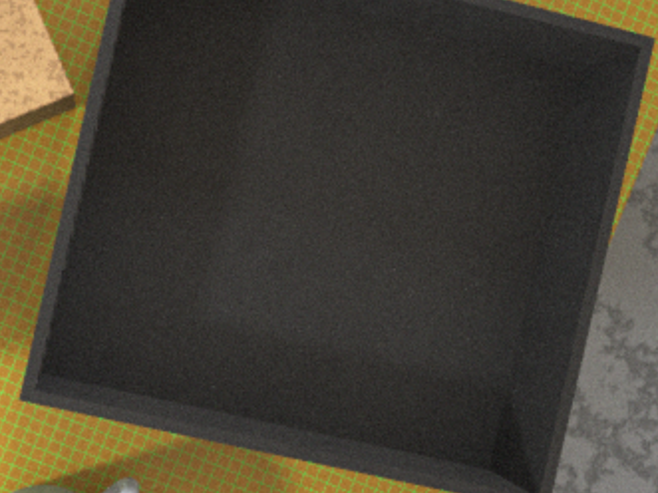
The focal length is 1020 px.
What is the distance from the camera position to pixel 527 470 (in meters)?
0.64

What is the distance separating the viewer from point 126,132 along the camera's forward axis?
0.64 meters

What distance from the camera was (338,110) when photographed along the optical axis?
666mm

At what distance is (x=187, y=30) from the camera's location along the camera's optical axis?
2.112 feet

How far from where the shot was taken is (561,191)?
2.249ft

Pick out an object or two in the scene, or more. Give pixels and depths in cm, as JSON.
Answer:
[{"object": "bin", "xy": [336, 213], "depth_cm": 66.6}]

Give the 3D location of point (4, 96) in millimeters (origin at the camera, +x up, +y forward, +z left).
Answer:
(85, 560, 183)

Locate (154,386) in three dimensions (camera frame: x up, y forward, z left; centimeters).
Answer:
(-8.9, 63.9, 11.1)

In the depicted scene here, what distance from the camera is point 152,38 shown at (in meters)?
0.64

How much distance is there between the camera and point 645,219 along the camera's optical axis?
145.9 cm

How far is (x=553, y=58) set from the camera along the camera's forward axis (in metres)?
0.69
